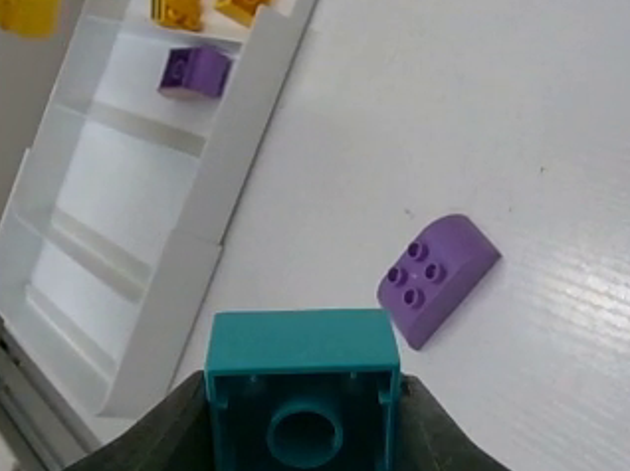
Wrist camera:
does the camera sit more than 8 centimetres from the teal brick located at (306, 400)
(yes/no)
Yes.
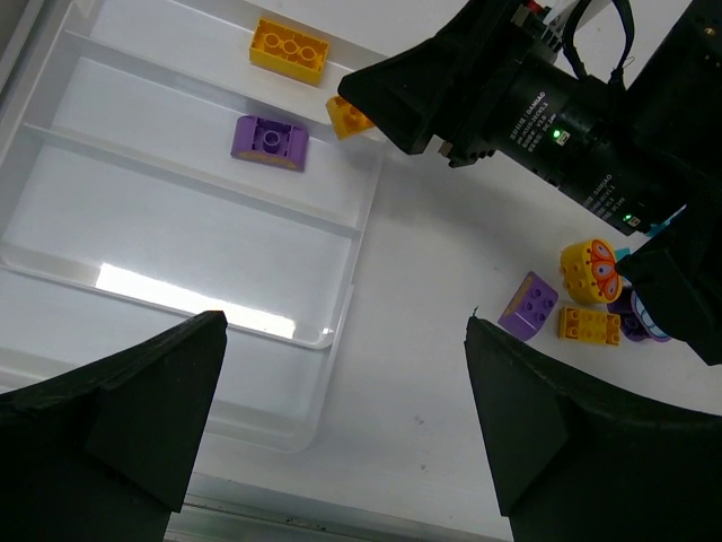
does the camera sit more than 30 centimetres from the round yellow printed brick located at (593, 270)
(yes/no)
Yes.
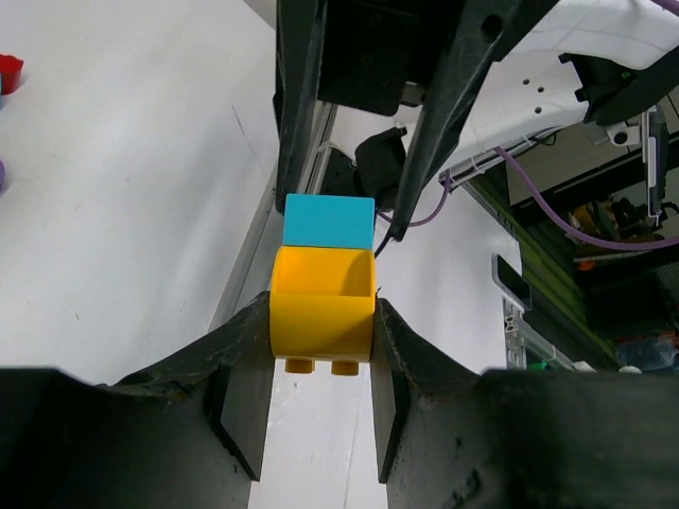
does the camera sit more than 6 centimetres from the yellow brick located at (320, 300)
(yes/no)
Yes.
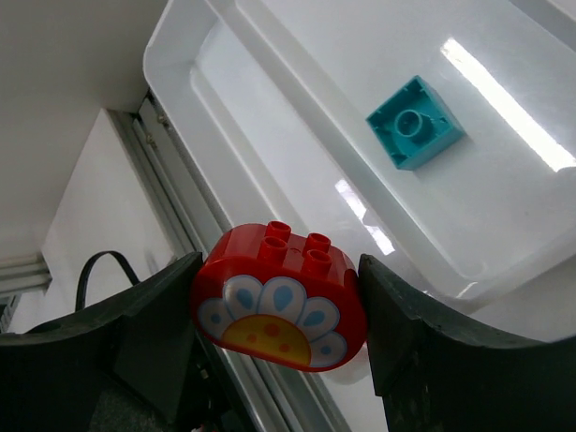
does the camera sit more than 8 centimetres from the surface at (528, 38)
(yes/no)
Yes.
